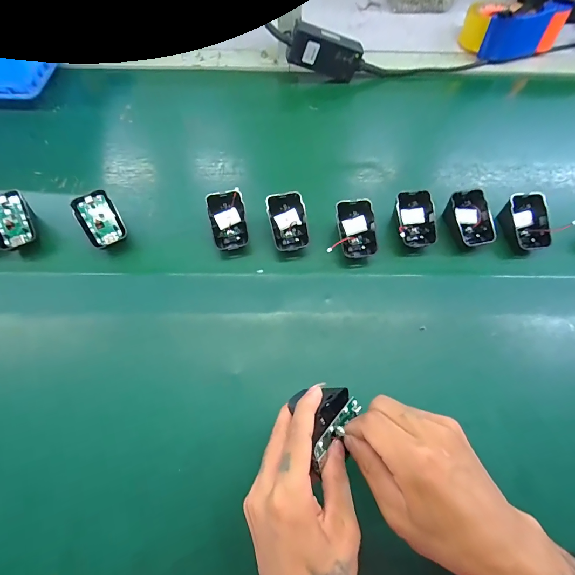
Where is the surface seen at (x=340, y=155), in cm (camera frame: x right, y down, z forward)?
(11.8, -29.7, 73.8)

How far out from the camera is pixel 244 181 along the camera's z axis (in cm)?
78.1

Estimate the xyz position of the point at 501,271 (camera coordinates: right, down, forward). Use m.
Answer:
(0.265, -0.020, 0.407)

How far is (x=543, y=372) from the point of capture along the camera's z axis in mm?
351

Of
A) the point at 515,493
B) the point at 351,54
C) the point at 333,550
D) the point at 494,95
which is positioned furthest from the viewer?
the point at 494,95

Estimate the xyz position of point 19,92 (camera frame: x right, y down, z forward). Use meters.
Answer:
(-0.413, -0.300, 0.507)

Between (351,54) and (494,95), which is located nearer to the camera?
(351,54)

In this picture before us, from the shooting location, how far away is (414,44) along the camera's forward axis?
61.1 centimetres

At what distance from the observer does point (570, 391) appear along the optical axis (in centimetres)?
34.0

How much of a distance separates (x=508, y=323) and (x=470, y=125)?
0.492 meters

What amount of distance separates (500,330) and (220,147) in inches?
25.88

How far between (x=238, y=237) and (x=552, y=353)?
377 mm

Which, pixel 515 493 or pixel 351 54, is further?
pixel 351 54

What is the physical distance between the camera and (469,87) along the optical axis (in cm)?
62.8

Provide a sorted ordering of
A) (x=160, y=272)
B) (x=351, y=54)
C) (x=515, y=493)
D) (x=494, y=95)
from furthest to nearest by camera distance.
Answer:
(x=494, y=95)
(x=351, y=54)
(x=160, y=272)
(x=515, y=493)

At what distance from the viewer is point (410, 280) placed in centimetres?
38.1

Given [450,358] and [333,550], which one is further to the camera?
[450,358]

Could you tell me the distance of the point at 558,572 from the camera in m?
0.202

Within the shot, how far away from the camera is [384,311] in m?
0.368

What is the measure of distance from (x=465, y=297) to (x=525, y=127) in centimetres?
51.4

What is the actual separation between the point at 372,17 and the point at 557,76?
1.206 ft

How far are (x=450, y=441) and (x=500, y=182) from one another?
41.1cm

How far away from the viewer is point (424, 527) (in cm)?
20.0
